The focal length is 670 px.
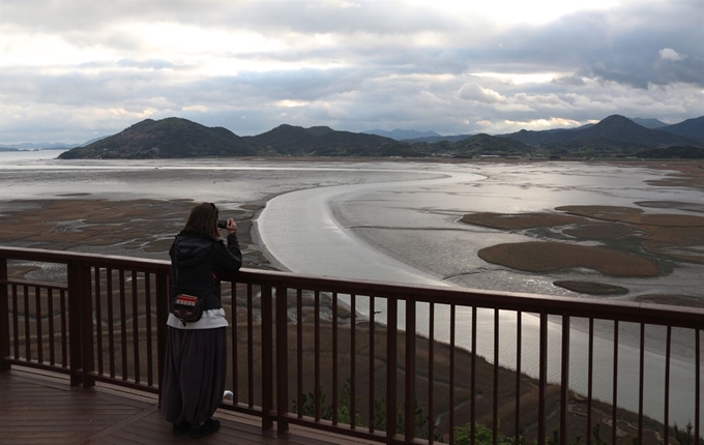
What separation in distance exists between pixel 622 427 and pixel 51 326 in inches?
244

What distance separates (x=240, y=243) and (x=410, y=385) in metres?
17.1

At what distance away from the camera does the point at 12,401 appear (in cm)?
567

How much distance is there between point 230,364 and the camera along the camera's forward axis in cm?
947

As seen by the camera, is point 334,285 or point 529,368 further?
point 529,368

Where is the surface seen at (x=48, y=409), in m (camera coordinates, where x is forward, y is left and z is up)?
(5.49, 2.48, -1.53)

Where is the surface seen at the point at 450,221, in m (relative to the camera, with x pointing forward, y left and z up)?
(27.44, -4.03, 0.02)

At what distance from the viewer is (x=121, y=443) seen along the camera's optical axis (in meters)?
4.83

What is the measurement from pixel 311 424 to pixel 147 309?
5.82 feet

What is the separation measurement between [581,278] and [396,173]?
57579mm

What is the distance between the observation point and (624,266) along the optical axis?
59.6 ft

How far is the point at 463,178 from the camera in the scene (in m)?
62.8

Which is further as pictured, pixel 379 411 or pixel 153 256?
pixel 153 256

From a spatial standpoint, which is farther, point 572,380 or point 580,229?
point 580,229

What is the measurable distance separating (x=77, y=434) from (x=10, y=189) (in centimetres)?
4987

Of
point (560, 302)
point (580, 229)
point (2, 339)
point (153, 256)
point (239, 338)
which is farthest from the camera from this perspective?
point (580, 229)

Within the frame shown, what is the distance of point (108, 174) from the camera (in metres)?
74.8

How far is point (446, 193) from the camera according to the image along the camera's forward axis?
4338 centimetres

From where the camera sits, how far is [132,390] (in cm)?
589

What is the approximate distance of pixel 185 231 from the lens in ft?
15.5

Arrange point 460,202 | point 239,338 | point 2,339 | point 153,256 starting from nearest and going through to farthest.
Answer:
1. point 2,339
2. point 239,338
3. point 153,256
4. point 460,202

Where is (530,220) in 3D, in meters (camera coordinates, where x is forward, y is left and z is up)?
(28.14, -7.47, 0.06)

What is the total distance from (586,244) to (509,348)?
41.4 ft
